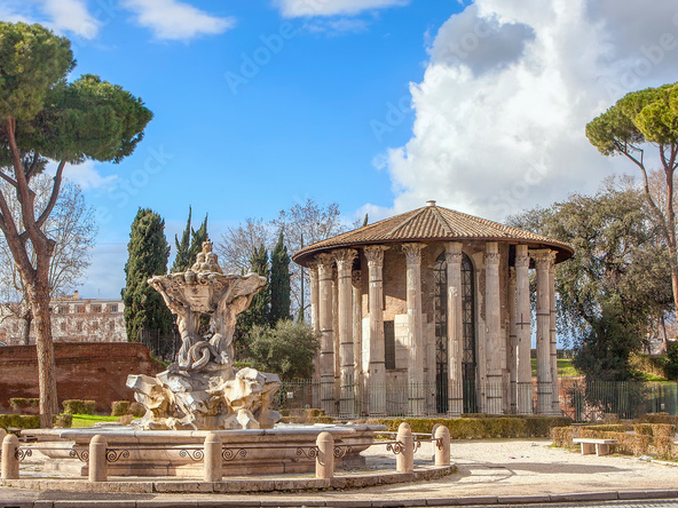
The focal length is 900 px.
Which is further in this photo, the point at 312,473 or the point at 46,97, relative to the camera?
the point at 46,97

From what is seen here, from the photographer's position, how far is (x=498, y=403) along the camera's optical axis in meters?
34.7

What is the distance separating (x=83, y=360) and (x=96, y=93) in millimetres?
11703

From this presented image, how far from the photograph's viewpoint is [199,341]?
58.6 ft

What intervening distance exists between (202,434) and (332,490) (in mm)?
2577

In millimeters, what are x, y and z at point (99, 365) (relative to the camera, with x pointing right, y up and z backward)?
(-10334, -4819, -38799)

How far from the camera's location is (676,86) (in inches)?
1831

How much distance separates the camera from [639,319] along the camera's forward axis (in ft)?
147

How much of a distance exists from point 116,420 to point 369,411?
995 centimetres

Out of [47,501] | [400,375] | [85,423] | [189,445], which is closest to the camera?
[47,501]

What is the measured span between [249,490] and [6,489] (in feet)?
13.4

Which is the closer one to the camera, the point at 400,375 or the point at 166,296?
the point at 166,296

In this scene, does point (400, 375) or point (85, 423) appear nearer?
point (85, 423)

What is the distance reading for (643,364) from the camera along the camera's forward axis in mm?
46444

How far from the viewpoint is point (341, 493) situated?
14.5 meters

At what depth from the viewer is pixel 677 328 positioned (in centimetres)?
5847

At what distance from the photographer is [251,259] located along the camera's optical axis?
5324 centimetres

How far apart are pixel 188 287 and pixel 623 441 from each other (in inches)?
476

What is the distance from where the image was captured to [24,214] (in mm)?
30889

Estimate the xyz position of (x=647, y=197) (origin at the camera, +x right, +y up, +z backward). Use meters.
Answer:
(16.94, 3.11, -48.80)

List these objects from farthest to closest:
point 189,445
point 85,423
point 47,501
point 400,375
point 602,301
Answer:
point 602,301 → point 400,375 → point 85,423 → point 189,445 → point 47,501

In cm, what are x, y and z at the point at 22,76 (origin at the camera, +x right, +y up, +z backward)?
(-1037, 583, -2957)

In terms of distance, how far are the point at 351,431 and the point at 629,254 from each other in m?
32.0
